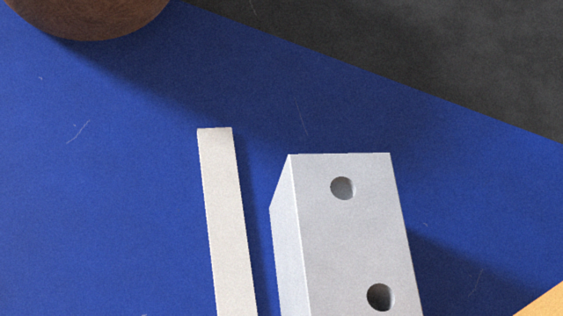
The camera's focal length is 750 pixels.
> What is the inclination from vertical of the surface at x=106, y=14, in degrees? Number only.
10
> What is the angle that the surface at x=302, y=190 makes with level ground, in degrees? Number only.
0
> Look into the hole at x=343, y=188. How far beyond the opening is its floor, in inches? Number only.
0.2
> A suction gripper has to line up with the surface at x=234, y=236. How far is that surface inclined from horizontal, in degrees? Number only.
0
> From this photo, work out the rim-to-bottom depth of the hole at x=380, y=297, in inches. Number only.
0.8
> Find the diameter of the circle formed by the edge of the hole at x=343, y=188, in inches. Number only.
0.4
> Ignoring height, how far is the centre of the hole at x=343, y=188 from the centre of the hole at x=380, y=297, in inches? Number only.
1.9
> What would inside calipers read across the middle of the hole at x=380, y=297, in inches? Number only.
0.5
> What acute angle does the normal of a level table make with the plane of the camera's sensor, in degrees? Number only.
59
